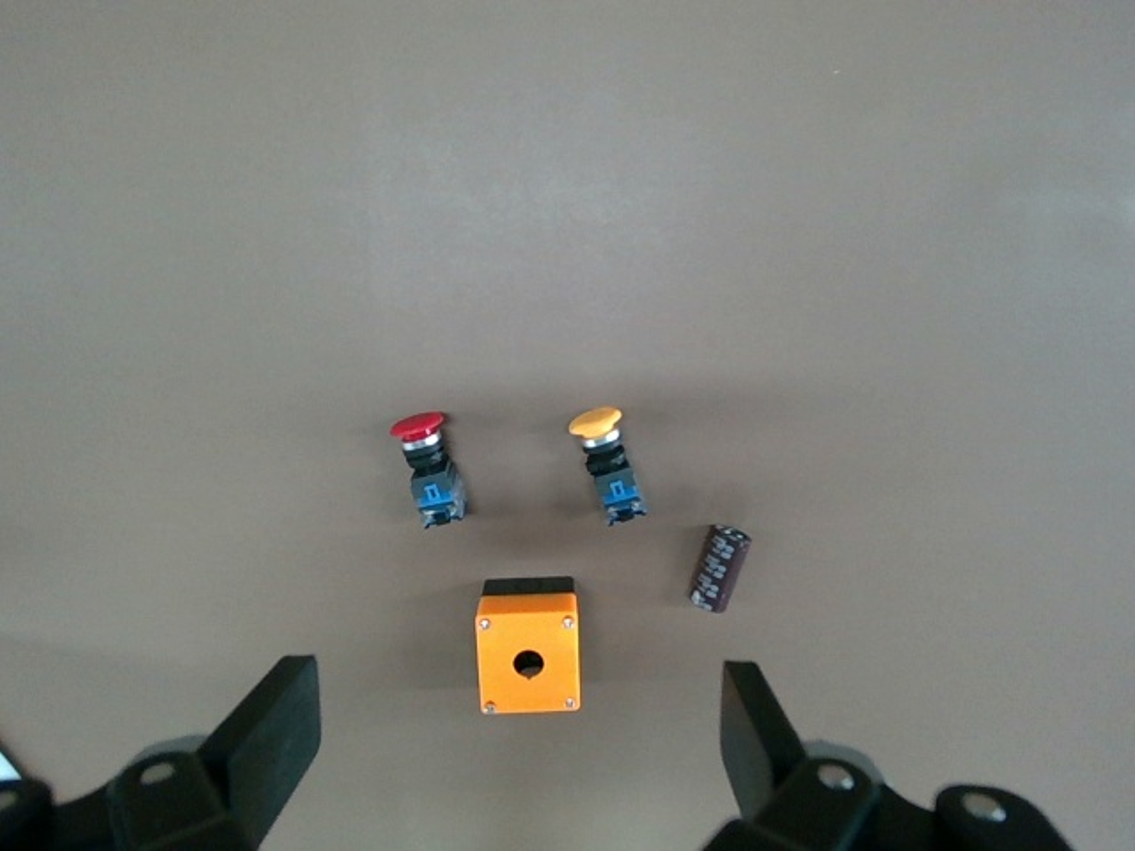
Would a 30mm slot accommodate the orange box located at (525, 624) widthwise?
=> no
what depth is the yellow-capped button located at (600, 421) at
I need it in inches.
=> 19.1
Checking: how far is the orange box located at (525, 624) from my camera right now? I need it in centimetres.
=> 48.4
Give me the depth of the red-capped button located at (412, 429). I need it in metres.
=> 0.481
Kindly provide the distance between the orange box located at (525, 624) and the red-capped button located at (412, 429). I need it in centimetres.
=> 15.9
